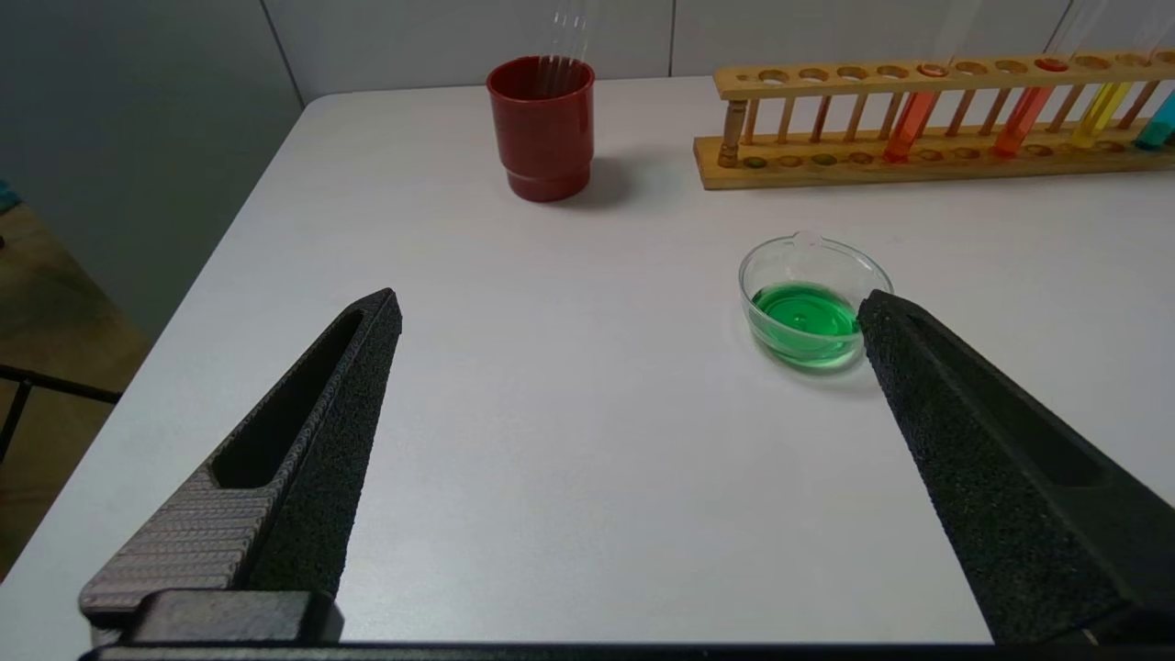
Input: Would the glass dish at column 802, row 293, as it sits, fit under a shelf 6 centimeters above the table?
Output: yes
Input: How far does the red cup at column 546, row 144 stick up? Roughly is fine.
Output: 9 centimeters
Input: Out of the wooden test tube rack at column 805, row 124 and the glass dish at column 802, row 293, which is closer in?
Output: the glass dish
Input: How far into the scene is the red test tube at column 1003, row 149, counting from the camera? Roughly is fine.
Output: 49 centimeters
